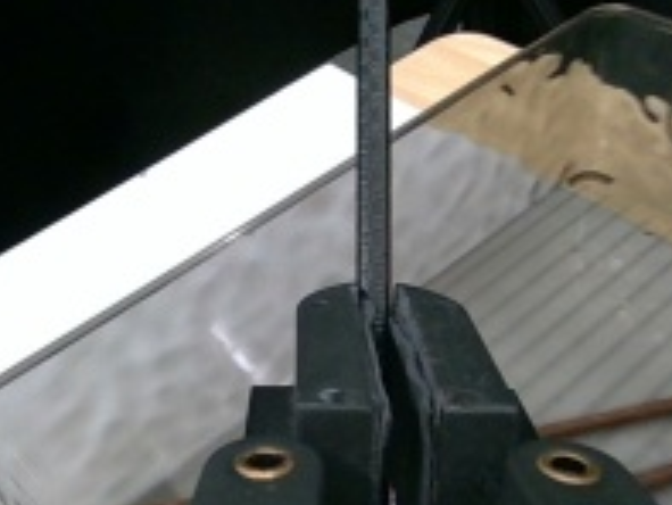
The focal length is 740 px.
* **nearer of the spot at x=489, y=121 and the thin black chopstick at x=370, y=138:** the thin black chopstick at x=370, y=138
* **the spot at x=291, y=100 vs the spot at x=462, y=503 nearer:** the spot at x=462, y=503
* **depth offset the spot at x=666, y=315 relative to the spot at x=451, y=482:** 193 mm
* **distance camera to the spot at x=455, y=421:** 71 mm
* **the spot at x=182, y=155 distance from viewpoint:** 381 mm
